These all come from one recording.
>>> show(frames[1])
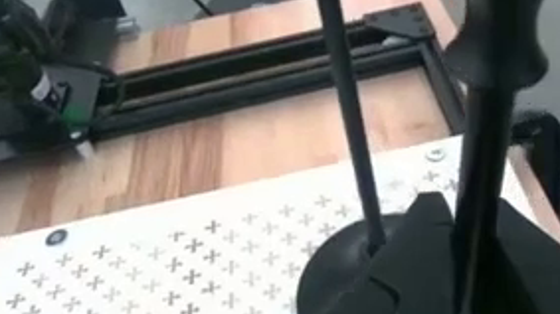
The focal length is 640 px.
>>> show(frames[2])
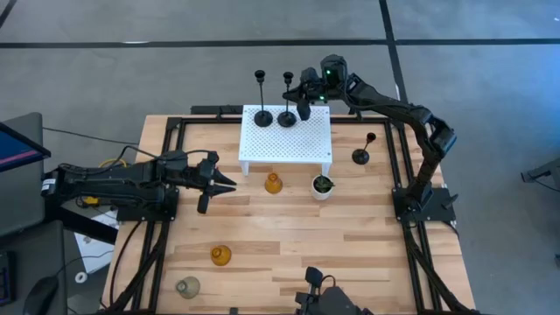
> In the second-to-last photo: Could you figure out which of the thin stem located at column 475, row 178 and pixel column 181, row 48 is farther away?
Pixel column 181, row 48.
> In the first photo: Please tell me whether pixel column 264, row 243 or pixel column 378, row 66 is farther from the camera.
Pixel column 378, row 66.
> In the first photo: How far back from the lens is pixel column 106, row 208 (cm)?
~53.3 cm.
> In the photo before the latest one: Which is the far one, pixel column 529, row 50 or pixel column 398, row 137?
Pixel column 398, row 137.
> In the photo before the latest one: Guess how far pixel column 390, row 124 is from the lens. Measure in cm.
~51.5 cm.
